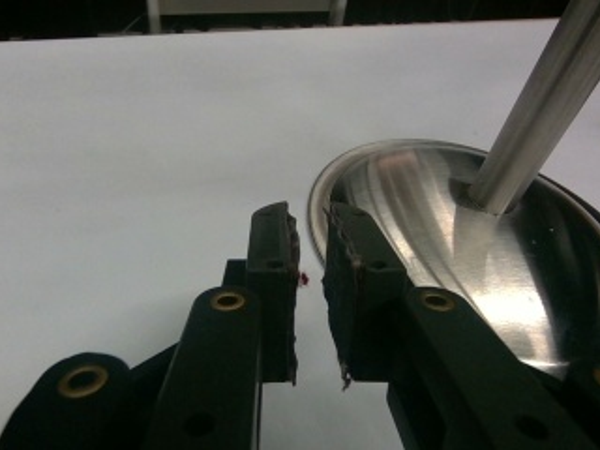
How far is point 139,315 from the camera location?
0.442ft

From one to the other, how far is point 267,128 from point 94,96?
0.107 m

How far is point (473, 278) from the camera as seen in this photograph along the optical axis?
0.530ft

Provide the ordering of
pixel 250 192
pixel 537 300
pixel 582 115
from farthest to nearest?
pixel 582 115 > pixel 250 192 > pixel 537 300

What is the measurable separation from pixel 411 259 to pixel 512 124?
6.1cm

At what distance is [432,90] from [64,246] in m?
0.259

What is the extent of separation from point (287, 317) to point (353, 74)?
0.867 feet

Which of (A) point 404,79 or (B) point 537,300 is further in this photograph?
(A) point 404,79

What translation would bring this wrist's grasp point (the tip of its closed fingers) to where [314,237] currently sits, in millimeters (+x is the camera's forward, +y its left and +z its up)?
(60, -4, -3)

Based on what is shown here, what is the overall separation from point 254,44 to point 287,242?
0.283 meters

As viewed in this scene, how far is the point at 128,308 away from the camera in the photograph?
0.137 m

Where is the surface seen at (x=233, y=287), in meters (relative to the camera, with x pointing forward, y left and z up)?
(0.073, 0.012, -0.011)

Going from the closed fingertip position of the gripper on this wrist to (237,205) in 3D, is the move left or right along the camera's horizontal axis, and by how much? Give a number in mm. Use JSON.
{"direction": "left", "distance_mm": 30}

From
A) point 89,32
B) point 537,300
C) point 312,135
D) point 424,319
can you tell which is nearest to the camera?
point 424,319

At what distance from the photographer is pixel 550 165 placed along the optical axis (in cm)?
24.4

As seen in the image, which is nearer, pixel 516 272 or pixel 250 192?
pixel 516 272

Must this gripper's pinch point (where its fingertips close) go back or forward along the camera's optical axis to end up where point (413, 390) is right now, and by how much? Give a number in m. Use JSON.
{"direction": "back", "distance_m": 0.042}

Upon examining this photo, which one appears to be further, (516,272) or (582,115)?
(582,115)

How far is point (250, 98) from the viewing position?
0.847 ft

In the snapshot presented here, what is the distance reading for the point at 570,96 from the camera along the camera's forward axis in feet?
0.457

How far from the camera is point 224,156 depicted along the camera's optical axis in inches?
8.21

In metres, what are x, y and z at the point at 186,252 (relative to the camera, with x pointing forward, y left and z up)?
(0.158, 0.045, -0.011)

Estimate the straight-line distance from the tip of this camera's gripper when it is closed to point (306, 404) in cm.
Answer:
5.2

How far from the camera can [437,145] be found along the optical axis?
0.771 ft

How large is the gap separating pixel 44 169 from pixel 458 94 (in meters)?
0.271

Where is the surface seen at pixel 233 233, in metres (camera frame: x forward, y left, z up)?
(0.169, 0.028, -0.004)

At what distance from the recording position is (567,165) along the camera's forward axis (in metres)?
0.246
